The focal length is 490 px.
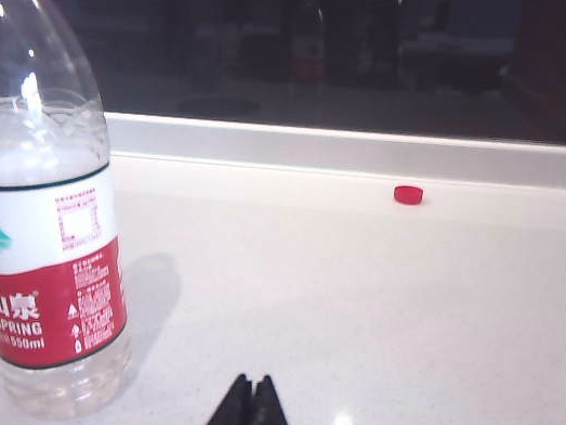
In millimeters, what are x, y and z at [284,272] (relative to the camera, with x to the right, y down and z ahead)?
(1, 49, 406)

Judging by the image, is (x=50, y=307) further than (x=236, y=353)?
No

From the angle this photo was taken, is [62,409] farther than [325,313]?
No

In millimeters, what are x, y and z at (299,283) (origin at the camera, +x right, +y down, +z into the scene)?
(13, 56, 390)

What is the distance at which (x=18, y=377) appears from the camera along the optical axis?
246 millimetres

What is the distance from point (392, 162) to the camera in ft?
2.102

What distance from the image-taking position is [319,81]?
2.083 feet

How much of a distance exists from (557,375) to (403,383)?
0.098 m

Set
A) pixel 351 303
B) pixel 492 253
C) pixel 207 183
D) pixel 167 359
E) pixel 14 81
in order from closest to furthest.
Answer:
pixel 14 81
pixel 167 359
pixel 351 303
pixel 492 253
pixel 207 183

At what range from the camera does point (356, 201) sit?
562 millimetres

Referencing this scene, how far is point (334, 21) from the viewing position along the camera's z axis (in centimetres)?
60.2

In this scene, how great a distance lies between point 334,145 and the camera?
2.115 ft

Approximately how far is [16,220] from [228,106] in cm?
48.2

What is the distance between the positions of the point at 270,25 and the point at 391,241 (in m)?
0.325

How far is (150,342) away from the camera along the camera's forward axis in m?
0.320

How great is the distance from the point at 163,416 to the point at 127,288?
136 mm

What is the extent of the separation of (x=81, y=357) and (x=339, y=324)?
0.167 metres

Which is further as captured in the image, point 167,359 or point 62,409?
point 167,359

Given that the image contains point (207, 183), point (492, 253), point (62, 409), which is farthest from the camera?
point (207, 183)

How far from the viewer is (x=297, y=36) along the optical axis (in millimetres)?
617

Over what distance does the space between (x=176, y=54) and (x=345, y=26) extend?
22.4 centimetres

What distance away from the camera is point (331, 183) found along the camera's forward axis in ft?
2.021

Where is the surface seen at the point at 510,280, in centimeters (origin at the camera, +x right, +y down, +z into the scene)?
(18.9, 5.6, 40.4)
